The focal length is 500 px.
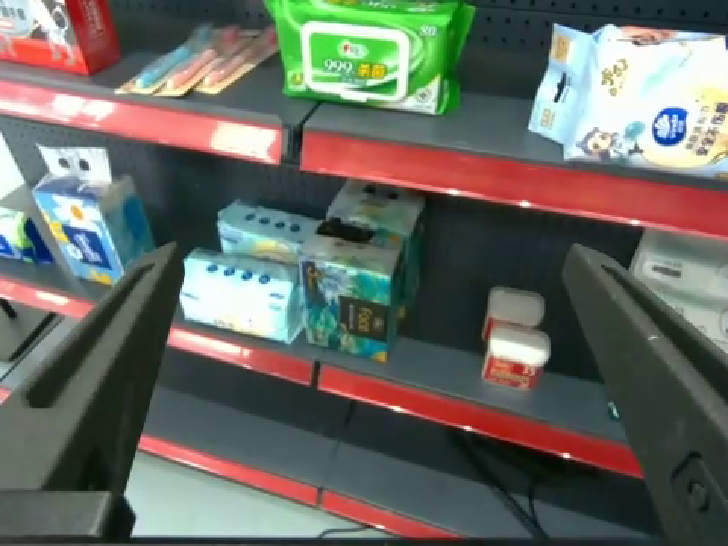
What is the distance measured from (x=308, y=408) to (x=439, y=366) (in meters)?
0.413

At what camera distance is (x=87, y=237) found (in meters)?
0.781

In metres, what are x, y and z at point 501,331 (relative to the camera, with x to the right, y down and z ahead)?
(0.200, 0.086, 0.735)

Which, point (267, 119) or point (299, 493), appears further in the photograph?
point (299, 493)

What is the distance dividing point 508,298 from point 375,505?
0.483 meters

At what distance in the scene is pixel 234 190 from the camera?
3.016 feet

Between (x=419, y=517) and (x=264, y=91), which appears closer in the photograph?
(x=264, y=91)

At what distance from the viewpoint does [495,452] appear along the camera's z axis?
103.1cm

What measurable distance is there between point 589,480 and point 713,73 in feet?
2.777

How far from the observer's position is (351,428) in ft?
3.437

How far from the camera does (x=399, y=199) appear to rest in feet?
2.533

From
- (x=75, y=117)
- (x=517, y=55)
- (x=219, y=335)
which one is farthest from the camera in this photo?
(x=219, y=335)

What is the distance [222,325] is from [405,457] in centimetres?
48.7

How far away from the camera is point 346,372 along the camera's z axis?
2.471 feet

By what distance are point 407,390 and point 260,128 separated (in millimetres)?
428

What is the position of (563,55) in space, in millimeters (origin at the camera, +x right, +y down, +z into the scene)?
(181, -197, 462)

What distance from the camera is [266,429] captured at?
3.384 ft

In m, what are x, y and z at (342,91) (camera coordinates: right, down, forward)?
(-0.024, -0.195, 0.539)

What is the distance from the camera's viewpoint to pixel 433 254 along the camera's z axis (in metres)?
0.896

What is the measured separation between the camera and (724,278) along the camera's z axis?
74.2 centimetres

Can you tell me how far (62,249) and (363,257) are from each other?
20.93 inches

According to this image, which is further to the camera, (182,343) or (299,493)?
(299,493)

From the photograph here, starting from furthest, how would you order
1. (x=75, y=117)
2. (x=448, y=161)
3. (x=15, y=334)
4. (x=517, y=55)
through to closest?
1. (x=15, y=334)
2. (x=517, y=55)
3. (x=75, y=117)
4. (x=448, y=161)
